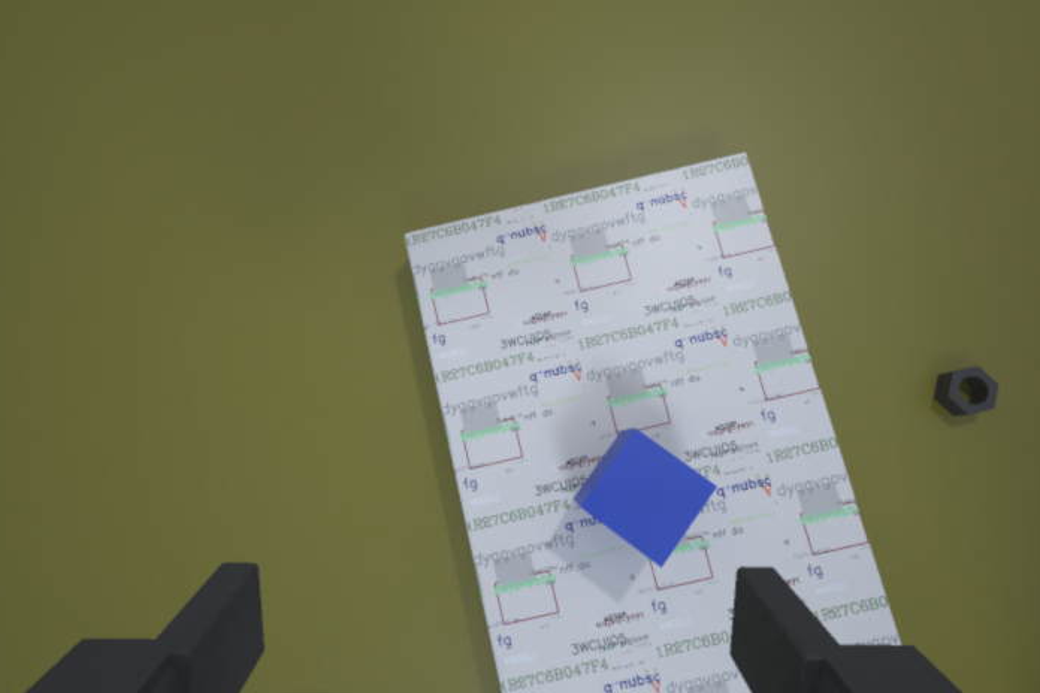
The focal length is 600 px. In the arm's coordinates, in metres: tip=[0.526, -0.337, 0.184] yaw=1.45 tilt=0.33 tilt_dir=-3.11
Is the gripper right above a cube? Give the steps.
Cube: pixel (644, 495)
Spot straight below the gripper: (512, 531)
Error right in the image ≈ 0.047 m
Error up in the image ≈ 0.018 m
Image right, in the arm's axes = (cos(yaw), sin(yaw)) = (cos(1.45), sin(1.45)) = (0.121, 0.993)
Image up, in the arm's axes = (-sin(yaw), cos(yaw)) = (-0.993, 0.121)
Move = error right × image right + error up × image up = 0.047 × (0.121, 0.993) + 0.018 × (-0.993, 0.121) = (-0.012, 0.049) m
Goal = tip + move = (0.526, -0.337) + (-0.012, 0.049) = (0.514, -0.288) m
Distance to move = √((-0.012)² + 0.049²) = 0.050 m
Lined up (within 0.02 m)? 0.050 ≥ 0.02, so no
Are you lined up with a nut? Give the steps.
Nut: pixel (977, 387)
Spot straight below the gripper: (512, 531)
Error right in the image ≈ 0.204 m
Error up in the image ≈ 0.062 m
Image right, in the arm's axes = (cos(yaw), sin(yaw)) = (cos(1.45), sin(1.45)) = (0.121, 0.993)
Image up, in the arm's axes = (-sin(yaw), cos(yaw)) = (-0.993, 0.121)
Move = error right × image right + error up × image up = 0.204 × (0.121, 0.993) + 0.062 × (-0.993, 0.121) = (-0.037, 0.210) m
Goal = tip + move = (0.526, -0.337) + (-0.037, 0.210) = (0.489, -0.127) m
Distance to move = √((-0.037)² + 0.210²) = 0.213 m
Lined up (within 0.02 m)? 0.213 ≥ 0.02, so no
